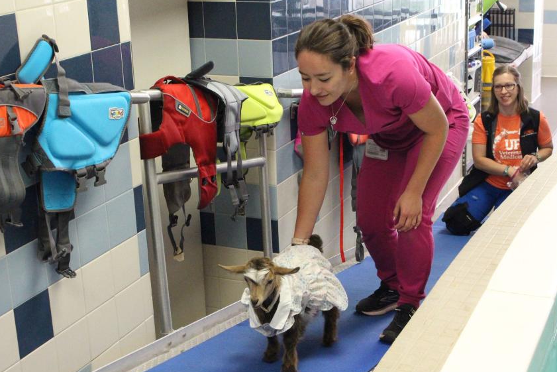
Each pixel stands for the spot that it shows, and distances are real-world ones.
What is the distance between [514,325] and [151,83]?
7.20 ft

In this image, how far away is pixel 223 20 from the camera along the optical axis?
11.8 feet

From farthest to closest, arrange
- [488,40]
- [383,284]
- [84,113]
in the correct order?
[488,40] > [383,284] > [84,113]

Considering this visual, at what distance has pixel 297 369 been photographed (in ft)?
8.93

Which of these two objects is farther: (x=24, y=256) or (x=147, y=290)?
(x=147, y=290)

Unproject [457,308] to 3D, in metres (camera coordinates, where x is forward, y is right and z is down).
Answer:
(2.04, 0.48, 0.33)

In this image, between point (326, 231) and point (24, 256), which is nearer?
point (24, 256)

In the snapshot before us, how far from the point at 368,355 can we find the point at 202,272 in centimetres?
139

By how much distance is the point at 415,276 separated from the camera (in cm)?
299

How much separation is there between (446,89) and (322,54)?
28.0 inches

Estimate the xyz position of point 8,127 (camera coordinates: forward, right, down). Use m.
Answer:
(2.05, -0.73, -0.16)

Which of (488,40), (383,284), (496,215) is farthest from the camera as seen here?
(488,40)

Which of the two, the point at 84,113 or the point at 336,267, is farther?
the point at 336,267

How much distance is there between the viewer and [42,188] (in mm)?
2308

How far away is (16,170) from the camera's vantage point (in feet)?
6.94

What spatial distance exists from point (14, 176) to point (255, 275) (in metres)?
0.80

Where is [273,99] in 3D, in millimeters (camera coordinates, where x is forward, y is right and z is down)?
(3409, -21, -390)

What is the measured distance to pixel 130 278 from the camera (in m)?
2.88

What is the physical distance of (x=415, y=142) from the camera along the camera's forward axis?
9.55 feet

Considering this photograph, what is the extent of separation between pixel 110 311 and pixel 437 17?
374 cm

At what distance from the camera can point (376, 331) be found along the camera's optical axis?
3084 mm

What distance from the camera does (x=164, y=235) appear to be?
3.72m

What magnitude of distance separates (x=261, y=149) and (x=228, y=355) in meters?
1.07
